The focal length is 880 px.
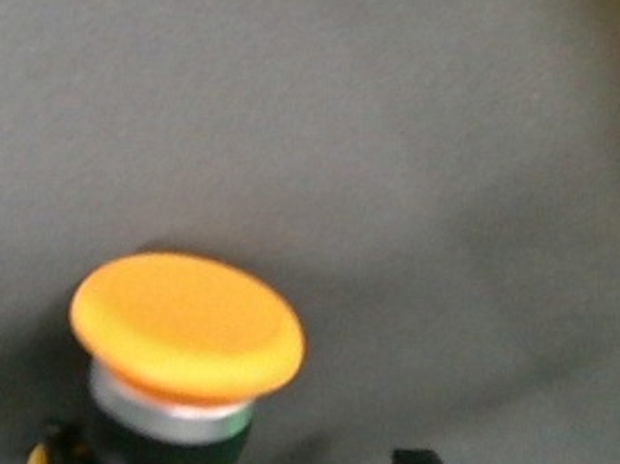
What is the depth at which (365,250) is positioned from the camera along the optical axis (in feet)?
0.559

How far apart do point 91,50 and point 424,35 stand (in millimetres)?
59

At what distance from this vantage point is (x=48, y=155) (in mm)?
152

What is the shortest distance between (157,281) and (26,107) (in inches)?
1.52

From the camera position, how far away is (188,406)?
144 millimetres

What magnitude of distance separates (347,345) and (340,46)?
0.193ft

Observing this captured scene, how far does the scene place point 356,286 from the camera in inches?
6.80

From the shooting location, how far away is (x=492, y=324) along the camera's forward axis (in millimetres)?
181

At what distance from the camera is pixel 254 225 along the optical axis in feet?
0.539

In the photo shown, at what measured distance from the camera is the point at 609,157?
172mm

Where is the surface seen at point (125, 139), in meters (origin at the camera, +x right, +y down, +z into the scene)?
(-0.033, -0.017, 0.154)

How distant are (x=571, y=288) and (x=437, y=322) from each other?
0.027 m

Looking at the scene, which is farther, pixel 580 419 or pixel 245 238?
pixel 580 419

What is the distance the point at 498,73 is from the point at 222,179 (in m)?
0.053

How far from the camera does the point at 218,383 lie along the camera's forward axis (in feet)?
0.468

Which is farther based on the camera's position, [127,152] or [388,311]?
[388,311]

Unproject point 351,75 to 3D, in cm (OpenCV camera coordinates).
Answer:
(0.7, -2.8, 15.8)

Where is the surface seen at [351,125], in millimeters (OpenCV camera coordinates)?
(7, -19, 161)

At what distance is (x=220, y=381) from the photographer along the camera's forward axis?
14.3 centimetres

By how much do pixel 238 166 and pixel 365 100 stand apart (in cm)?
2.6

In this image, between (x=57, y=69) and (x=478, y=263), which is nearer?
(x=57, y=69)
